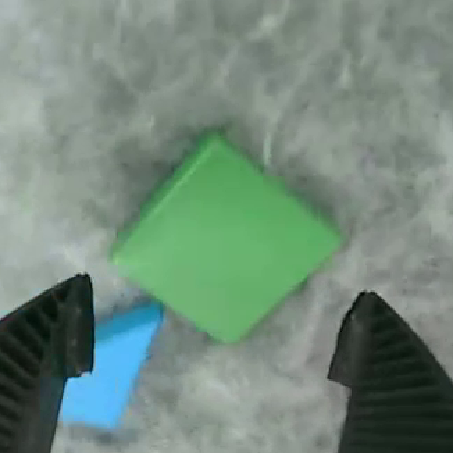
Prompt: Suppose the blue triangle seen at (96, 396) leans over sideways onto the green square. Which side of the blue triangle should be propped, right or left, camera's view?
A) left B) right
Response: B) right

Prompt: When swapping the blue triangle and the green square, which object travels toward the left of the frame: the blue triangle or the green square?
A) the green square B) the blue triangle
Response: A) the green square

